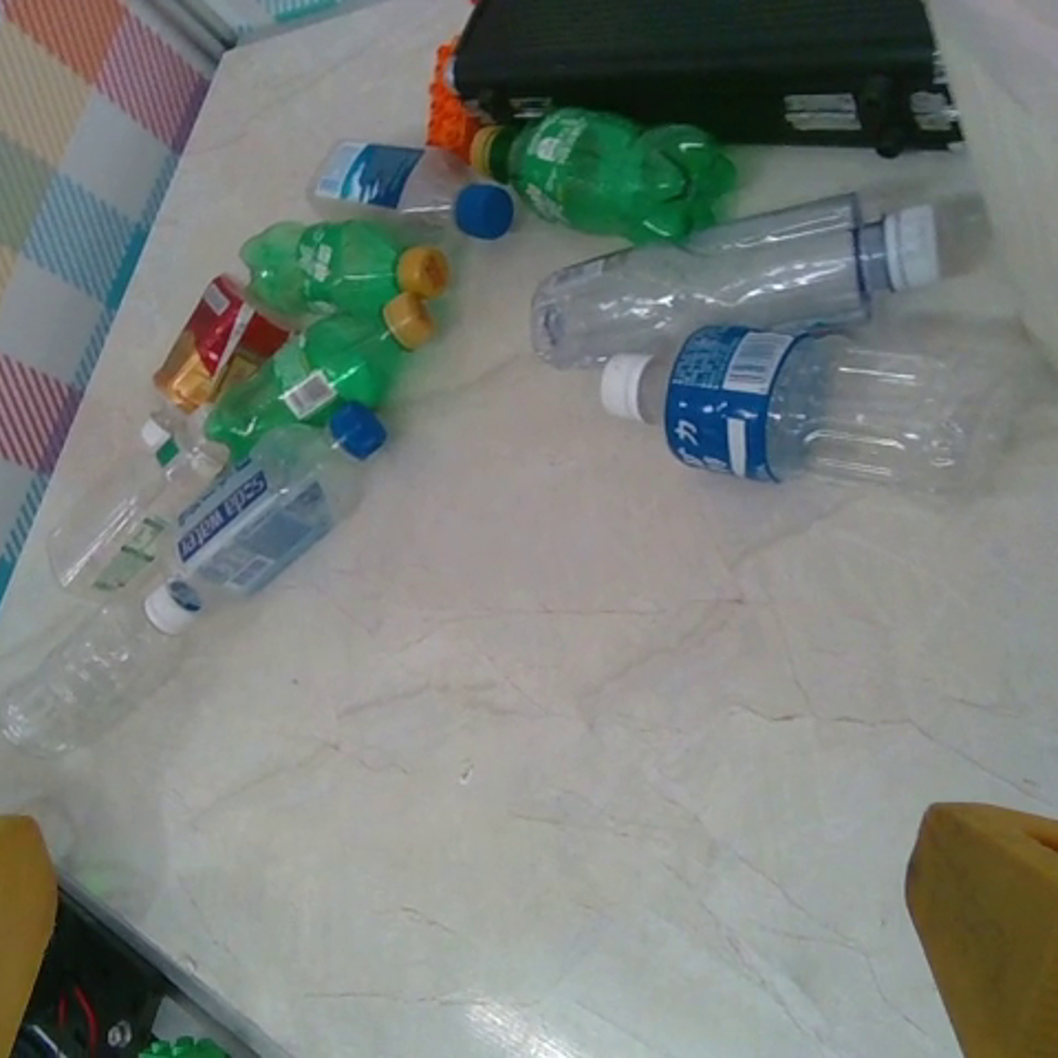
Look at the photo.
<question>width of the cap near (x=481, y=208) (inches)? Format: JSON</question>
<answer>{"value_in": 1.3}</answer>
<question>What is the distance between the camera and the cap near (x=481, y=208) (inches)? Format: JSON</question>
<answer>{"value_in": 19.5}</answer>
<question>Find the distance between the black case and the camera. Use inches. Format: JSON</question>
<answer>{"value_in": 15.4}</answer>
